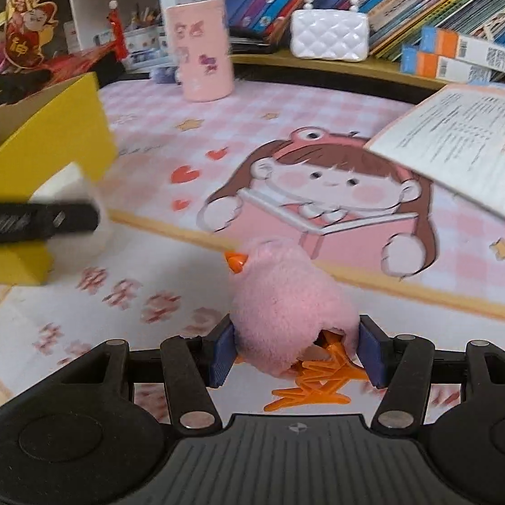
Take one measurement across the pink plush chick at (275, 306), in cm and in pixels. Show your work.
Real size ~ 4.6 cm
Edge pixels: (230, 318), (345, 288)
Size in the image = sqrt((345 - 230)**2 + (318 - 288)**2) = 119 px
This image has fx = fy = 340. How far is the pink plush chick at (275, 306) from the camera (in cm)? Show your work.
Distance from the camera = focal length * real size / size in the image = 340 * 4.6 / 119 = 13.1 cm
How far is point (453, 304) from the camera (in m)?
0.224
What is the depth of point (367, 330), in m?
0.115
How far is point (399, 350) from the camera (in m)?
0.095
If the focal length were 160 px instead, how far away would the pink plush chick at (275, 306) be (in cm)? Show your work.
Distance from the camera = focal length * real size / size in the image = 160 * 4.6 / 119 = 6.2 cm
